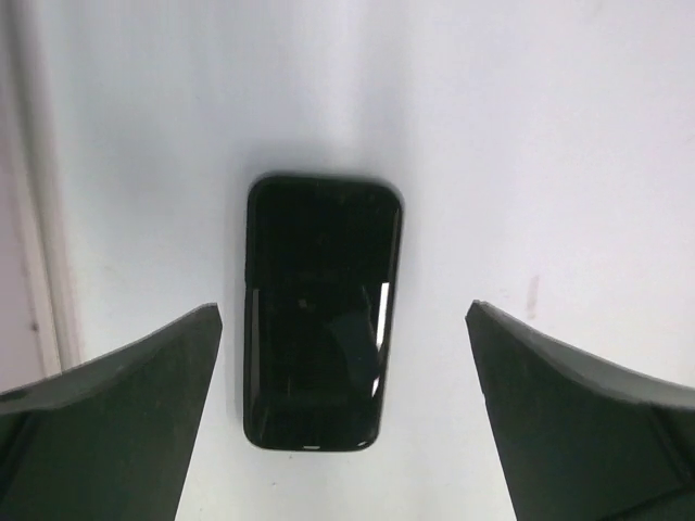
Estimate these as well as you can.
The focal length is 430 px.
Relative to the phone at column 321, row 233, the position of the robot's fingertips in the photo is lower.
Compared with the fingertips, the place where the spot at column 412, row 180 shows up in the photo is higher.
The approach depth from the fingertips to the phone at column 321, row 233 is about 5.8 centimetres.
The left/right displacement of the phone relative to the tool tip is 1.2 centimetres to the left.
